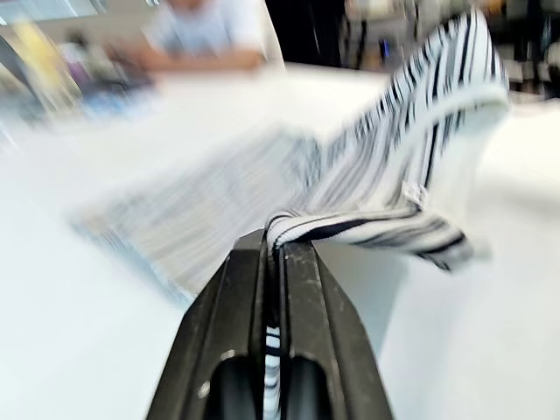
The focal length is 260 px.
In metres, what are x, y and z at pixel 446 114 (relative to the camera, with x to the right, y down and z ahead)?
(0.094, -0.063, 0.151)

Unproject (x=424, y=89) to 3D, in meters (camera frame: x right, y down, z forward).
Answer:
(0.084, -0.080, 0.157)

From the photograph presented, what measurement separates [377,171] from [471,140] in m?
0.053

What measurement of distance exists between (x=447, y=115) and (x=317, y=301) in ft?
0.487

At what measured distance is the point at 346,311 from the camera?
0.060m

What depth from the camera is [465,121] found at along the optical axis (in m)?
0.150

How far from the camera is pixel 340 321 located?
0.059 meters

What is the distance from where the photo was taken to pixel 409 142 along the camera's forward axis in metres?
0.163

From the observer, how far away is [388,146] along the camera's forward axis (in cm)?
17.4

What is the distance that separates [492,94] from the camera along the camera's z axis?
5.52 inches

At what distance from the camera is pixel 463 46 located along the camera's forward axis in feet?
0.471

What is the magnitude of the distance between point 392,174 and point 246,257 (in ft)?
0.435

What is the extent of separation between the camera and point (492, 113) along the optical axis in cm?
14.6

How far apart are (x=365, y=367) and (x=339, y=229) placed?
0.040m

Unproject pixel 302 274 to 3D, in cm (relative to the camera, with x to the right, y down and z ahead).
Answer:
(0.5, 1.3, 6.7)

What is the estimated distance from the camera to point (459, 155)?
0.502 ft
